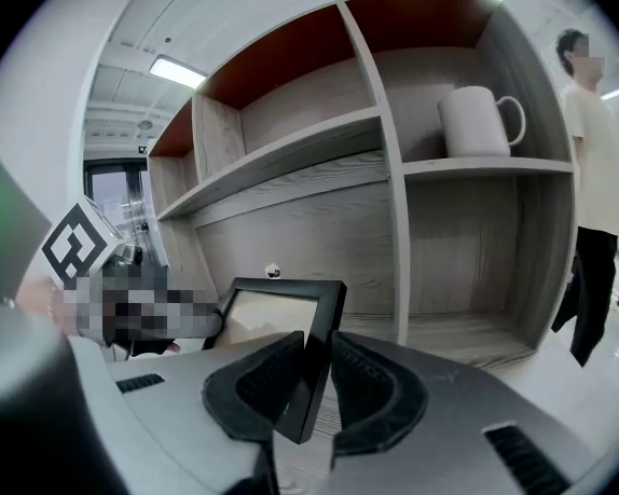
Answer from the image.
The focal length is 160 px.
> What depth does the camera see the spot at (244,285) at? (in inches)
about 6 inches
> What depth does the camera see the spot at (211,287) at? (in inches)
about 22 inches
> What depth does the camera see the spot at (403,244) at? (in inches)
about 6 inches
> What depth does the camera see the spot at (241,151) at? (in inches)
about 14 inches
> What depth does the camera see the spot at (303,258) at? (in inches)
about 15 inches
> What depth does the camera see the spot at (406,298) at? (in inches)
about 7 inches
